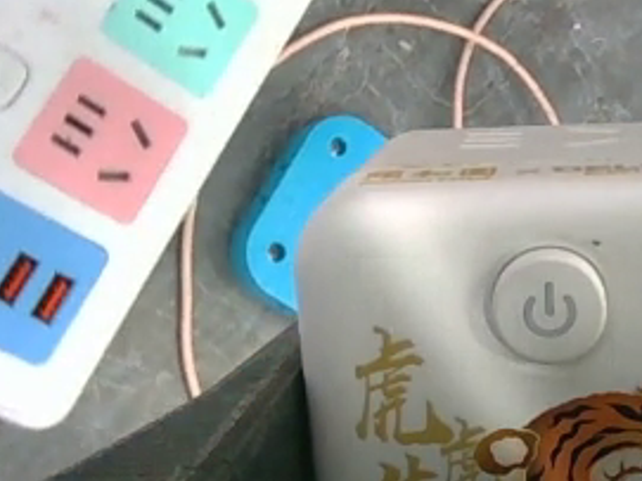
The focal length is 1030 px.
whats closer to the camera the surface at <458, 200> or the surface at <72, 278>
The surface at <458, 200>
Who's farther from the camera here, the surface at <501, 356> or the surface at <48, 449>?
The surface at <48, 449>
Which of the surface at <110, 290> and the surface at <633, 287> is at the greater distance from the camera?
The surface at <110, 290>
how far away is the surface at <626, 264> from the surface at <458, 200>
Measure in centimeters. No need to be exact.
2 cm
Estimate depth: the surface at <626, 264>. Measure in centimeters. No need to be exact.
11 cm
how far apart the surface at <501, 356> and the surface at <48, 449>
Measure in centimeters. No need to be exact.
23 cm
Estimate how far the surface at <633, 287> lies from the surface at <110, 290> in the physical scene. Measure in centimeters. No need to be exact.
21 cm
